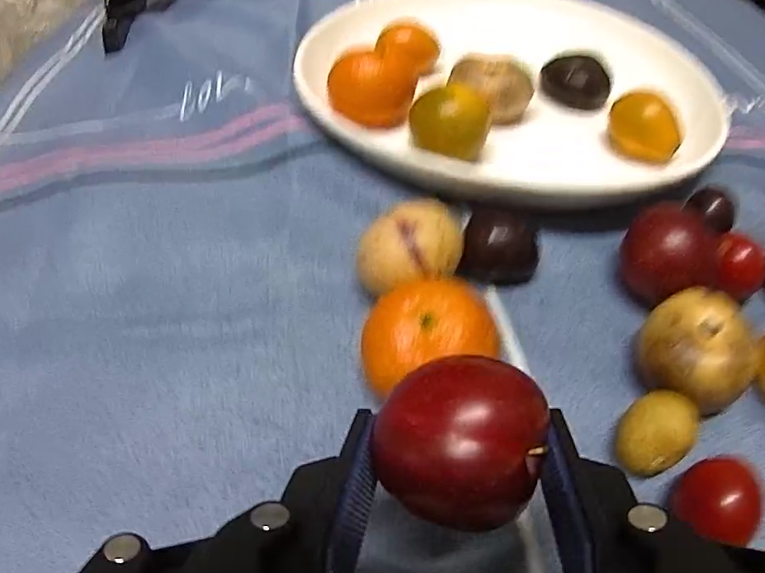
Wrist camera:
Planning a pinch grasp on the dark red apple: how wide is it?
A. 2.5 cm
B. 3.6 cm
B
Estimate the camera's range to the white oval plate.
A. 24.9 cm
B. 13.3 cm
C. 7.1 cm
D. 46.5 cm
A
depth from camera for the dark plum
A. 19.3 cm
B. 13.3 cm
A
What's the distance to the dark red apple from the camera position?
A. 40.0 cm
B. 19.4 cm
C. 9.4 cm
C
